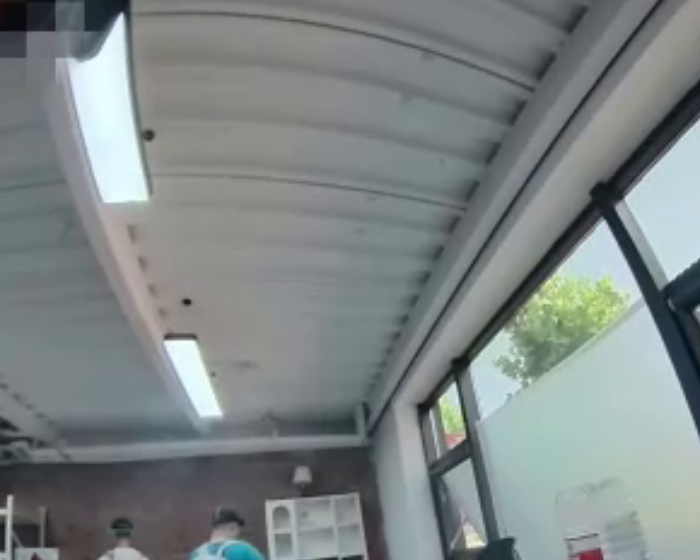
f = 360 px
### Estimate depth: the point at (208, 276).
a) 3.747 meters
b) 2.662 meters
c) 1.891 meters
b) 2.662 meters

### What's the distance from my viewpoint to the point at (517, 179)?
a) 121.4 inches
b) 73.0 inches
b) 73.0 inches

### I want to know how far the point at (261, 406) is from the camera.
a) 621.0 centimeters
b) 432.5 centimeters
b) 432.5 centimeters

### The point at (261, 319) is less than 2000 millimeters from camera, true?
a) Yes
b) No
b) No

